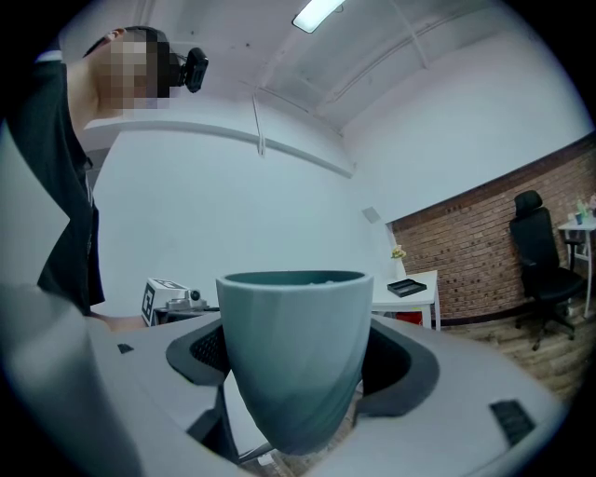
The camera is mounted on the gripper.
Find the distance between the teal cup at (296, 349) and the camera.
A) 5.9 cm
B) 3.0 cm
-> A
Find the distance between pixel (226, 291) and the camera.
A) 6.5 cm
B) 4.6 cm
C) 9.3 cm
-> A
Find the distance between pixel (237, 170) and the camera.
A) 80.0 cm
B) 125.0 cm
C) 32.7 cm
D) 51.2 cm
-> A
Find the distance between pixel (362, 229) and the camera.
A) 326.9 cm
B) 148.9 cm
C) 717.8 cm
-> B
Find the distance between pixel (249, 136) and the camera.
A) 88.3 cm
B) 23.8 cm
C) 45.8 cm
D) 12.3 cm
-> A
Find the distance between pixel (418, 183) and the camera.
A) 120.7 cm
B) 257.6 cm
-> A
